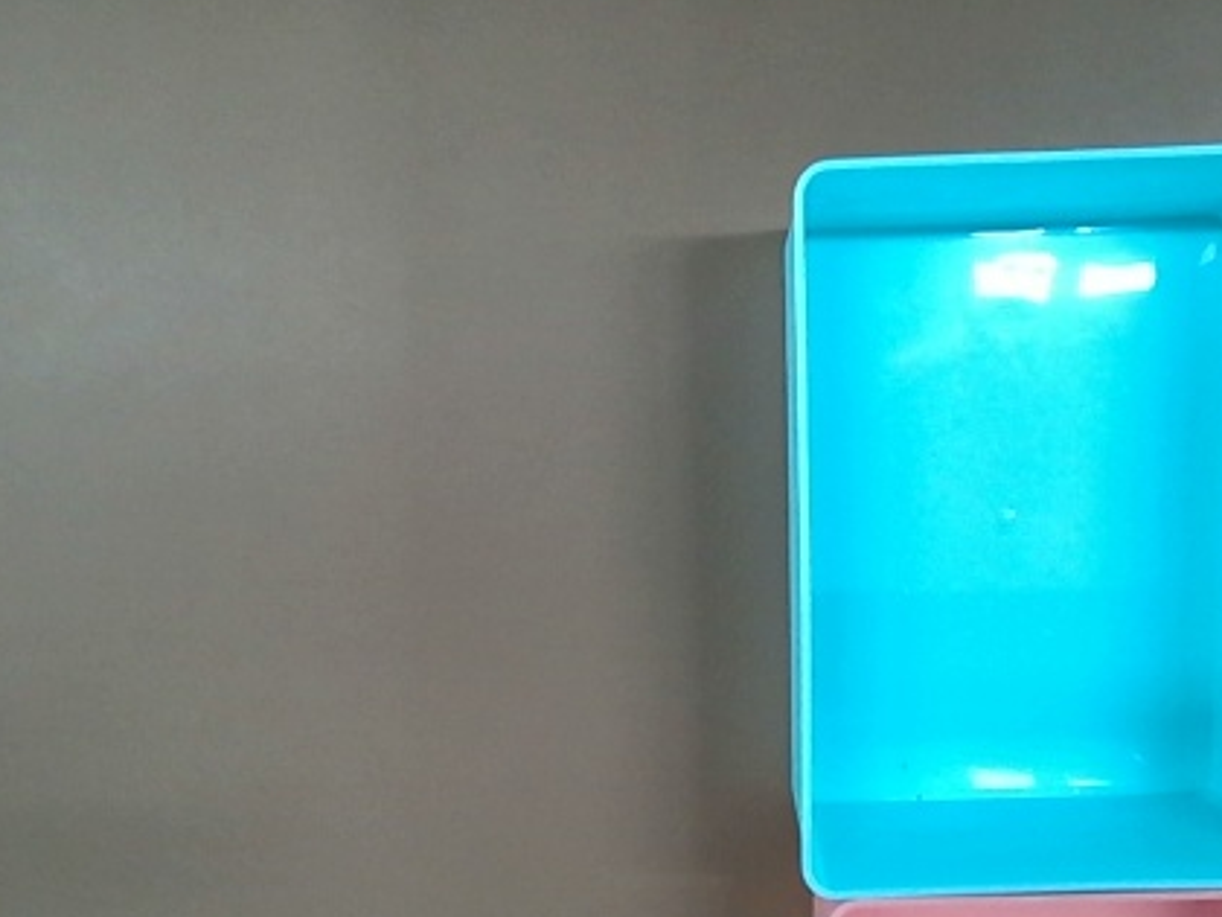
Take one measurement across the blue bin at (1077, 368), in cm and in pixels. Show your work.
Real size ~ 31.8 cm
Opposite edges: (1081, 153), (1093, 889)
Size in the image = sqrt((1093 - 1081)**2 + (889 - 153)**2) = 736 px
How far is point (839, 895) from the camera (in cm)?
49.4
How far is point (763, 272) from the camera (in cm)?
56.6
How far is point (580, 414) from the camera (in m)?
0.577
